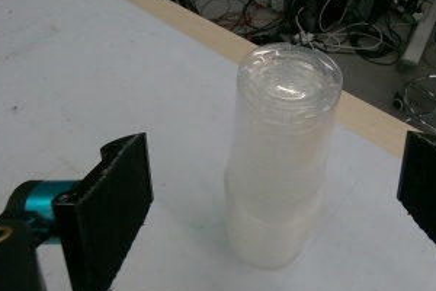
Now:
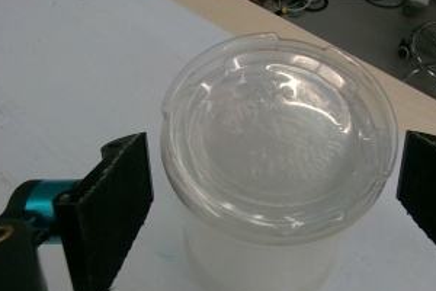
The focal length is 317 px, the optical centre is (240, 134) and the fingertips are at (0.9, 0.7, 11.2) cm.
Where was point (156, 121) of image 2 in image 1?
[192, 131]
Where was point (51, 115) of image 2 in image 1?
[108, 123]
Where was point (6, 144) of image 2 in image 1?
[73, 143]
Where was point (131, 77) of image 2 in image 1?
[172, 99]
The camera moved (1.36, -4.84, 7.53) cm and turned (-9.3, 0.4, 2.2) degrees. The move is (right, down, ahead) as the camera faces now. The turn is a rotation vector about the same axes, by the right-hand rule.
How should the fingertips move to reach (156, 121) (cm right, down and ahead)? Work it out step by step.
Match in image 1: (192, 131)
Lens distortion: small
Without the rotation = (192, 131) rotated by (9.3, -0.4, -2.2) degrees = (188, 81)
Parallax in y = 81 - 121 = -40 px
Pixels from centre = 81 - 134 = -53 px
Depth = (focal length * move down - pixels from centre * move ahead) / parallax = (317 * (-4.84) - (-53) * 7.53) / (-40) = (-1534.28 - (-399.09)) / (-40) = -1135.19 / (-40) = 28.4 cm
Right of the camera = (x - centre x) * depth / focal length = (156 - 240) * 28.4 / 317 = -7.5 cm
Down from the camera = (y - centre y) * depth / focal length = (121 - 134) * 28.4 / 317 = -1.2 cm
Offset = (right, down, depth) - fingertips = (-7.5, -1.2, 28.4) - (0.9, 0.7, 11.2) = (-8.4, -1.9, 17.2) cm
If I closed now, would that point be between the fingertips? no
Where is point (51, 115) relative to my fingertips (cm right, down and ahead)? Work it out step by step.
Match in image 1: (108, 123)
Lens distortion: small
Without the rotation = (108, 123) rotated by (9.3, -0.4, -2.2) degrees = (102, 76)
Parallax in x = 102 - 51 = 51 px
Pixels from centre = 102 - 240 = -138 px
Depth = (focal length * move right - pixels from centre * move ahead) / parallax = (317 * 1.36 - (-138) * 7.53) / 51 = (431.12 - (-1039.14)) / 51 = 1470.26 / 51 = 28.8 cm
Right of the camera ≈ -17.4 cm
Down from the camera ≈ -1.8 cm
Offset = (right, down, depth) - fingertips = (-17.4, -1.8, 28.8) - (0.9, 0.7, 11.2) = (-18.3, -2.5, 17.6) cm
If I closed now, would that point be between the fingertips? no
